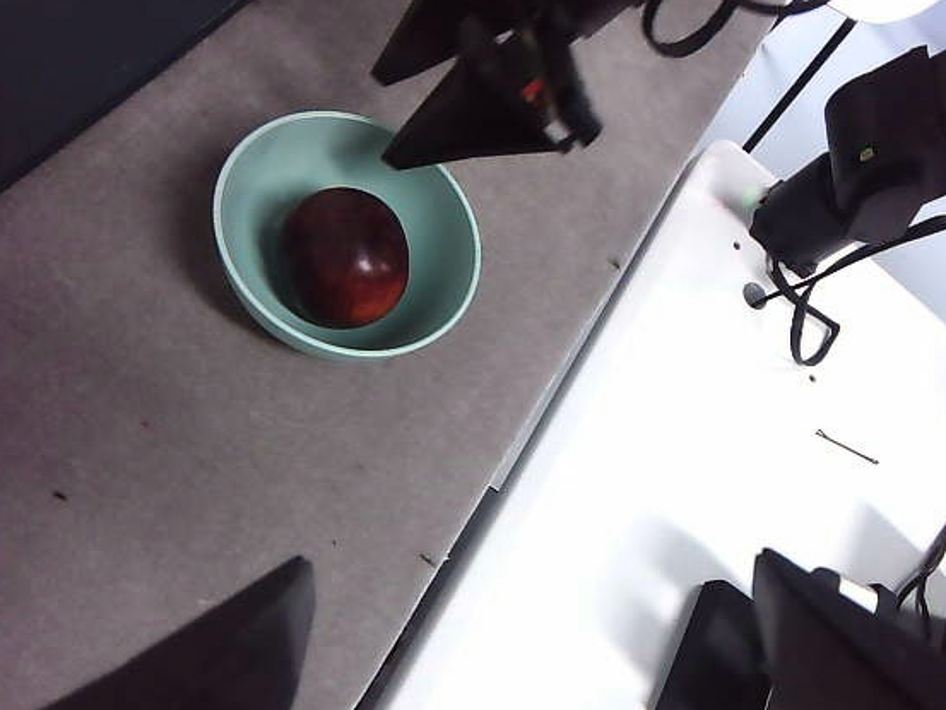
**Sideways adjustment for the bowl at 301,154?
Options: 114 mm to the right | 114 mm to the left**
114 mm to the left

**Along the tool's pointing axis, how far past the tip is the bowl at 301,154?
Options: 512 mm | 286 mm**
286 mm

